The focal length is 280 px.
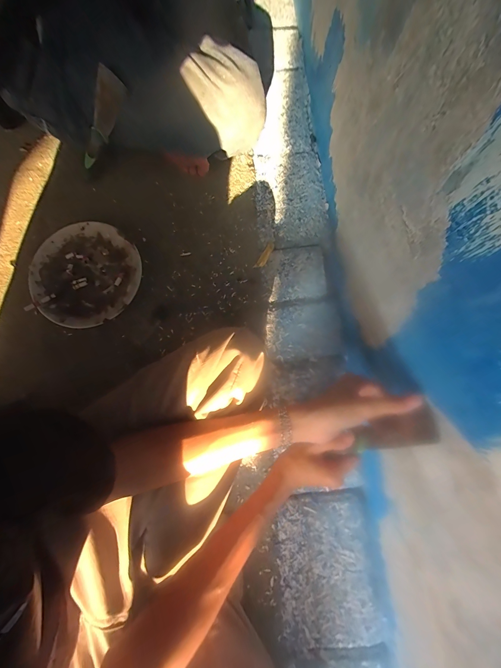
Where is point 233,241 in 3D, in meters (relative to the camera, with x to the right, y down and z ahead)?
(-0.032, -0.172, 0.516)

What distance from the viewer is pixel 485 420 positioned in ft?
0.743

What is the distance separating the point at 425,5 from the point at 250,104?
0.224m

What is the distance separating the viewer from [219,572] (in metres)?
0.318

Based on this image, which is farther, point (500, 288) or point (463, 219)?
point (463, 219)

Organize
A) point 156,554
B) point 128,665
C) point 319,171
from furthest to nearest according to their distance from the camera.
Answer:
point 319,171, point 156,554, point 128,665

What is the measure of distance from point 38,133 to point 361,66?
1.877 feet

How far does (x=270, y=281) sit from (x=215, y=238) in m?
0.131

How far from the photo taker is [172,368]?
0.359 meters

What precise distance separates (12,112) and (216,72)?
377 millimetres

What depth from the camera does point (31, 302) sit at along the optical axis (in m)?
0.481

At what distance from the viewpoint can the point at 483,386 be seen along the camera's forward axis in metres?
0.226

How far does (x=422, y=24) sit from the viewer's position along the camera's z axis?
0.265 meters

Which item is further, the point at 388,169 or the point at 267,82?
the point at 267,82

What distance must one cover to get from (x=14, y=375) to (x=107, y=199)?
358 millimetres

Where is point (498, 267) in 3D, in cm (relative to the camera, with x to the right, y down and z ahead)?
(18.4, -4.9, 20.5)

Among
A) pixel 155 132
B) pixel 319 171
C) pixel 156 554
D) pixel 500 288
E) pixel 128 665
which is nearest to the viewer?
pixel 500 288

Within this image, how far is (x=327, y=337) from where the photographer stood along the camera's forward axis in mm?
487

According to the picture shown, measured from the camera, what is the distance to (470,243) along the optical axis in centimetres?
22.8

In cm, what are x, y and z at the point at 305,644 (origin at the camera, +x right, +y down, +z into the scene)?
(8.2, 46.2, 41.3)

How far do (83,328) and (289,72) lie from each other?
673 mm

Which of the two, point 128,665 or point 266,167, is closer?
point 128,665

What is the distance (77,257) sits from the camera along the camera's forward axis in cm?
49.7
